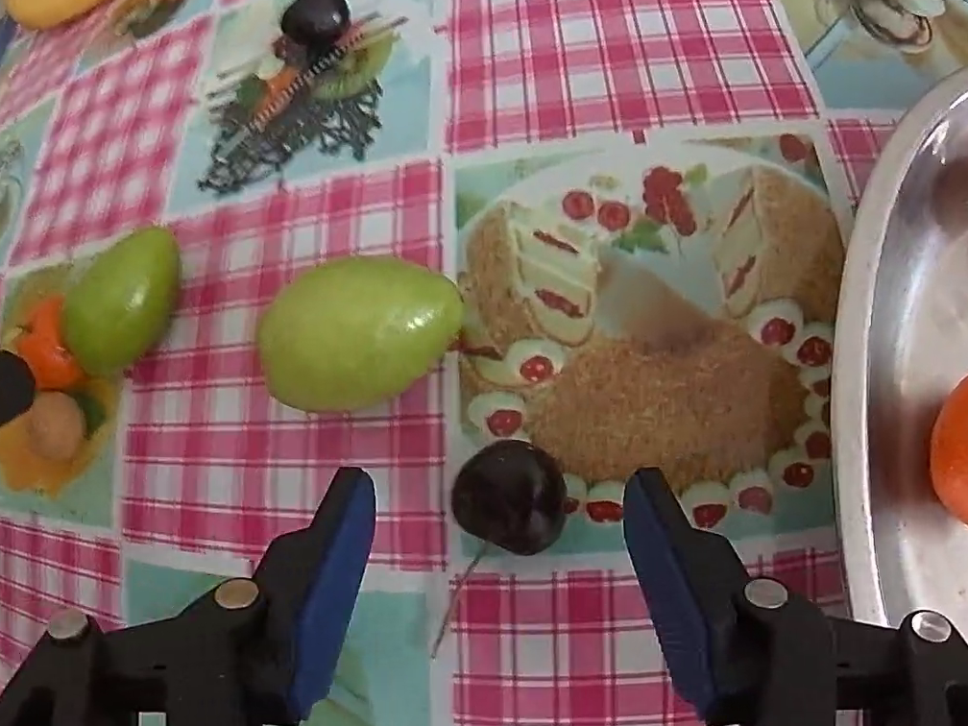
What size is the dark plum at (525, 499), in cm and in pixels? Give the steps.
Real span ≈ 2.7 cm
Endpoints: (459, 472), (564, 516)
Span in pixels = √((564 - 459)² + (516 - 472)²) = 114 px
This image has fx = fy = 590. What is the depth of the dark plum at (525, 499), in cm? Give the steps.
Distance = focal length × real span / span in pixels = 590 × 2.7 / 114 = 14.0 cm
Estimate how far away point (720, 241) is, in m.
0.157
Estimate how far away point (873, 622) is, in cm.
9.1
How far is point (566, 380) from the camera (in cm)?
15.6
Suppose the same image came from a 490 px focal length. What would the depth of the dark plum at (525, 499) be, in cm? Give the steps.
Distance = focal length × real span / span in pixels = 490 × 2.7 / 114 = 11.6 cm
